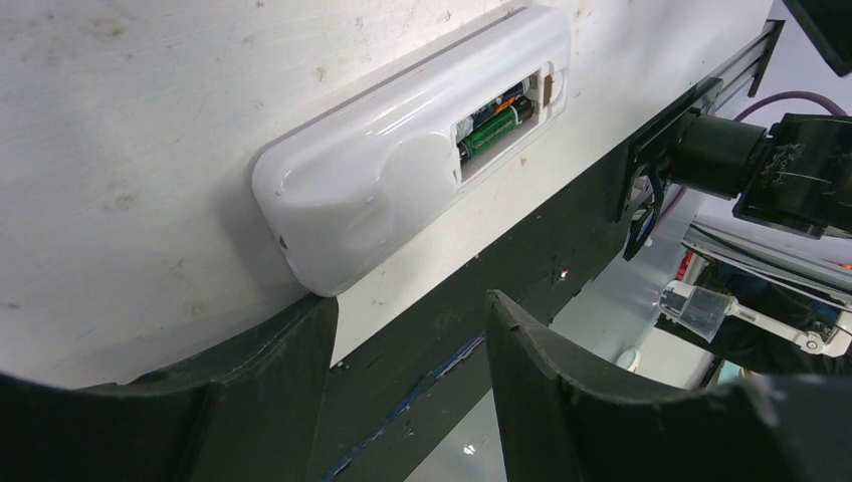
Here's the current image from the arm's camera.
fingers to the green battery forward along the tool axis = 5.1 cm.
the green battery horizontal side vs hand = Right.
